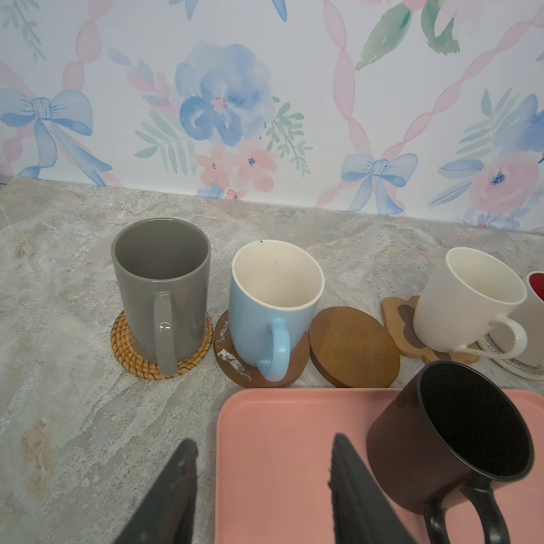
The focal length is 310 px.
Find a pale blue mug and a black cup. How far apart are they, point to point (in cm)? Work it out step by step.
Pale blue mug: at (276, 288), depth: about 31.8 cm
Black cup: at (472, 444), depth: about 25.6 cm
Difference in the image plane: about 20.2 cm
Depth difference = 31.8 - 25.6 = 6.2 cm
Total distance = sqrt(difference in the image plane^2 + depth difference^2) = sqrt(20.2^2 + 6.2^2) = 21.1 cm
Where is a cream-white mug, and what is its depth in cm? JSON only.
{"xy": [472, 291], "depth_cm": 30.5}
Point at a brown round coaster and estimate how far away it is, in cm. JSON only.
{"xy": [354, 352], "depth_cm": 35.2}
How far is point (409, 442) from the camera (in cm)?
22.7
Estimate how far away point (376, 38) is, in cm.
44.5
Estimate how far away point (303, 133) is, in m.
0.52
